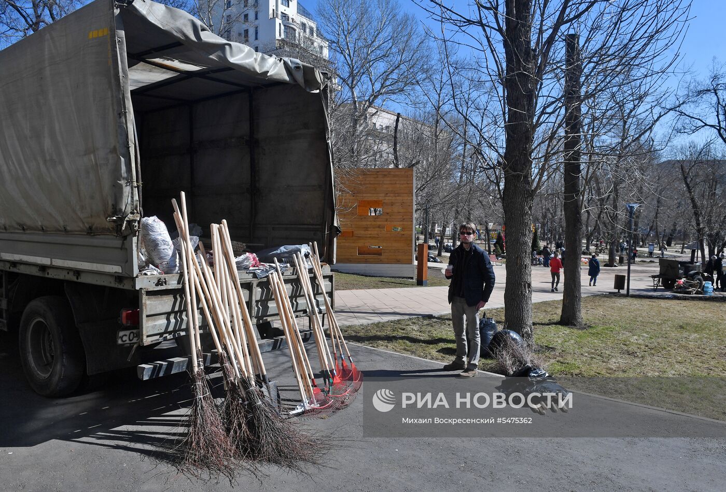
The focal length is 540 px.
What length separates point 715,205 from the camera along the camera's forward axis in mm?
28234

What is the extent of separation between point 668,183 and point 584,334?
27943mm

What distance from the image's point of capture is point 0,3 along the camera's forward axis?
1567cm

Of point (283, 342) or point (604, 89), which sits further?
point (604, 89)

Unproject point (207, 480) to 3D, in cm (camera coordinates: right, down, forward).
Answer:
(-106, 159, 363)

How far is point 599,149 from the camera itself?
25.9 feet

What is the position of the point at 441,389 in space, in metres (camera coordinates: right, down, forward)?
(0.84, 1.54, 5.76)

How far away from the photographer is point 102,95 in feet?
14.5

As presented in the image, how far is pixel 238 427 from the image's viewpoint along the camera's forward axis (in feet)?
12.8

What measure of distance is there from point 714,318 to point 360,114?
17524 millimetres

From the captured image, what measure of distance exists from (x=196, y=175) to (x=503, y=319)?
613 centimetres

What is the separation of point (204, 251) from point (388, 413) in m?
2.27

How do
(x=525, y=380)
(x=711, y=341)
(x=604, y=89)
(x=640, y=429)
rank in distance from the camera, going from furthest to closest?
(x=711, y=341) > (x=604, y=89) > (x=525, y=380) > (x=640, y=429)

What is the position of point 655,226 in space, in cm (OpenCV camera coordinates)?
(3172, -208, 5803)

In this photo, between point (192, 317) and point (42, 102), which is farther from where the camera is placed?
point (42, 102)

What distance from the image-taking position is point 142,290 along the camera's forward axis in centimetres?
415

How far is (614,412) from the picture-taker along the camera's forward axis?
16.9ft

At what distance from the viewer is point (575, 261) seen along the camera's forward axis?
10.1m

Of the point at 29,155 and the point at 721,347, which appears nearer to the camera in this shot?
the point at 29,155

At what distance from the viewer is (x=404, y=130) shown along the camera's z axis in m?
32.3

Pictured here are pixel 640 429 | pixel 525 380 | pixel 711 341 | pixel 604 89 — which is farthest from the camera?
pixel 711 341

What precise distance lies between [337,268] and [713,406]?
14421mm

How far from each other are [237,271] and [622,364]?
16.9 feet
